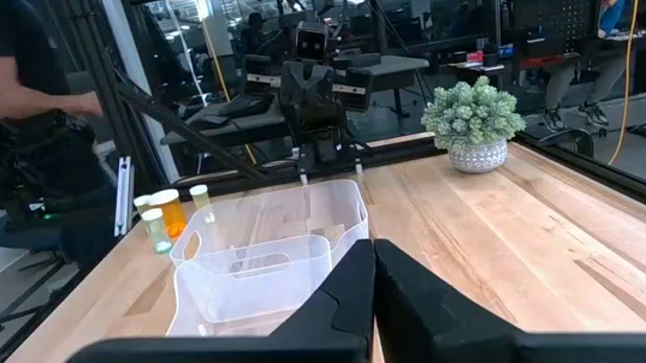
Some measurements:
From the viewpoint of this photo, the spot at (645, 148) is 2571 millimetres away.
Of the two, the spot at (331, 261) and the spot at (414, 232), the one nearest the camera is the spot at (331, 261).
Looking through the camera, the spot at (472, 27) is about 3500 millimetres away.
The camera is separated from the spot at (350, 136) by 779 millimetres.
